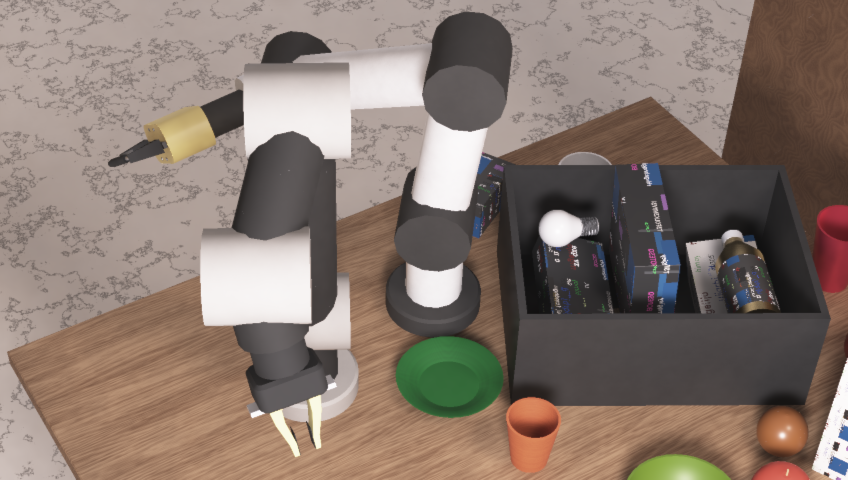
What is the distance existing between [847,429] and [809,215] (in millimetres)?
793

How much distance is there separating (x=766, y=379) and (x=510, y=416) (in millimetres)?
357

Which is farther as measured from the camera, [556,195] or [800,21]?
[800,21]

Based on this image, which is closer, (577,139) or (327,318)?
(327,318)

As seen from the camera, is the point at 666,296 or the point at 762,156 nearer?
the point at 666,296

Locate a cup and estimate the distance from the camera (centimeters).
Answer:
(832, 248), 219.0 centimeters

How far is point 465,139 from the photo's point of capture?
1953 mm

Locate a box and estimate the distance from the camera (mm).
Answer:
(571, 278), 2108 mm

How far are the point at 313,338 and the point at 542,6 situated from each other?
244.1cm

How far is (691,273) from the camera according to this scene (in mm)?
2197

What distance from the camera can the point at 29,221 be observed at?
3.559 m

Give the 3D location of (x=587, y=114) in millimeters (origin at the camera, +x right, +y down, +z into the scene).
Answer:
(412, -316, 3898)

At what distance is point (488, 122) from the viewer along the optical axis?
6.250ft

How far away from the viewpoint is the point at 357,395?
6.861ft

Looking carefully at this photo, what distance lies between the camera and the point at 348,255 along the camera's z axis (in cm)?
228.6

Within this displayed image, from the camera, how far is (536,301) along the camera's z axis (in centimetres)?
222.4

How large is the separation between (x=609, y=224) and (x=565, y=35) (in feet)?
6.421

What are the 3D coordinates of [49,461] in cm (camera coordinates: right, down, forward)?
(-74.1, 43.8, 306.3)

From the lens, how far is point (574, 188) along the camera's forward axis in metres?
2.205
